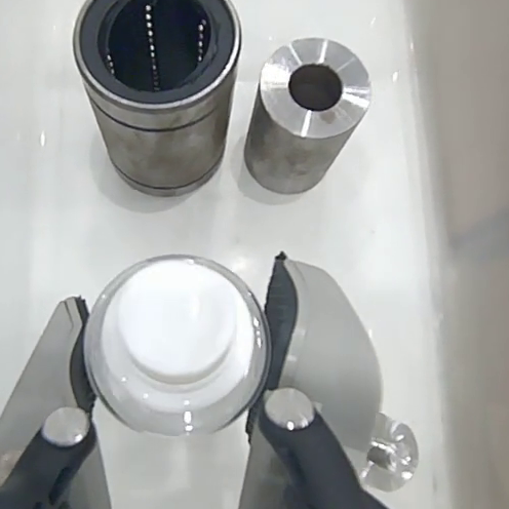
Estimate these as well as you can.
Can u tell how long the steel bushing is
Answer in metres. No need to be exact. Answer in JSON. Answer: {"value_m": 0.06}
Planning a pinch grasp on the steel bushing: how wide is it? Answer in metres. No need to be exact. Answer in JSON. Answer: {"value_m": 0.04}
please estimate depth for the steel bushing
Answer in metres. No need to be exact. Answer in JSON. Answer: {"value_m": 0.16}
